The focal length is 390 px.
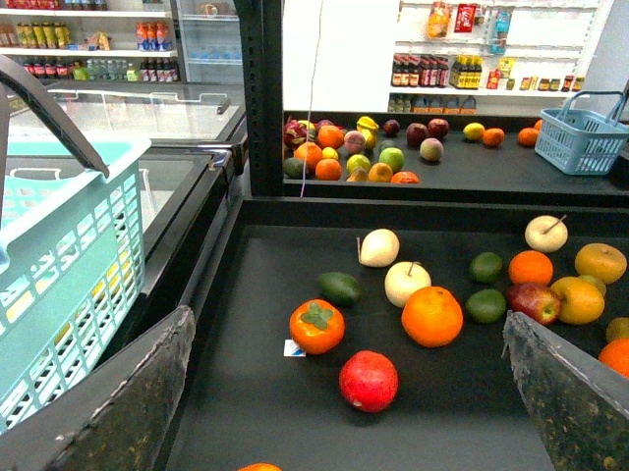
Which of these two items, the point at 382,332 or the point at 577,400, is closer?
the point at 577,400

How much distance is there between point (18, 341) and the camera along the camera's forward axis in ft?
0.90

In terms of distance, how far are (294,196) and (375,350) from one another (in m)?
0.53

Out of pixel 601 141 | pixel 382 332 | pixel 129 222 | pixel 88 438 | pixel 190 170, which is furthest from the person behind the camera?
pixel 601 141

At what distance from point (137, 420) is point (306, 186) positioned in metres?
1.00

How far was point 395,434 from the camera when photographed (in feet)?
1.75

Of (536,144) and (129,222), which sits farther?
(536,144)

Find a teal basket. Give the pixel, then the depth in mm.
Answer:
(59,276), 312 mm

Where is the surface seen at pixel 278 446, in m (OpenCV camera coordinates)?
(-0.046, 0.276, 0.516)

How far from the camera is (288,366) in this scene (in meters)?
0.62

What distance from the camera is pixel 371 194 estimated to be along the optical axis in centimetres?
105.4

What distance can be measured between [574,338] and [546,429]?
74.2 cm

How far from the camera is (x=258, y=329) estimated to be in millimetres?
691

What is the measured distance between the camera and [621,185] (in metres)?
1.31

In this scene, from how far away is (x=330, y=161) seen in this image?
1.22m

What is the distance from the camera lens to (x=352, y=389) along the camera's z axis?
1.750ft

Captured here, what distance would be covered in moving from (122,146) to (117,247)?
12.0cm

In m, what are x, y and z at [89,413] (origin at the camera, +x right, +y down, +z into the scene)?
(-0.037, 0.029, 0.063)
